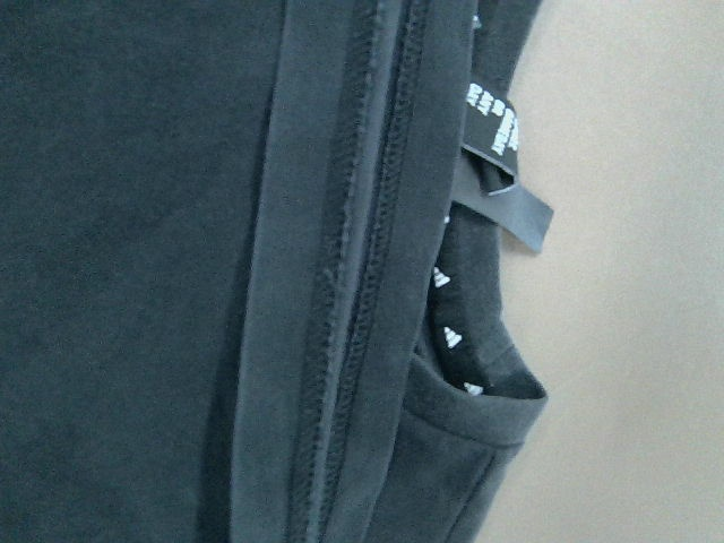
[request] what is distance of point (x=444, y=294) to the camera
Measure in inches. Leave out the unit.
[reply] 6.3
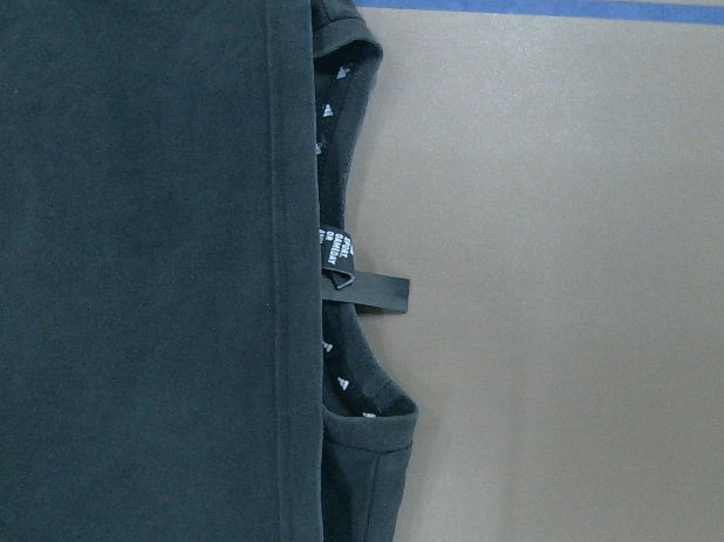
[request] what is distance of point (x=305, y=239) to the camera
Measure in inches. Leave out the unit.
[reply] 9.9
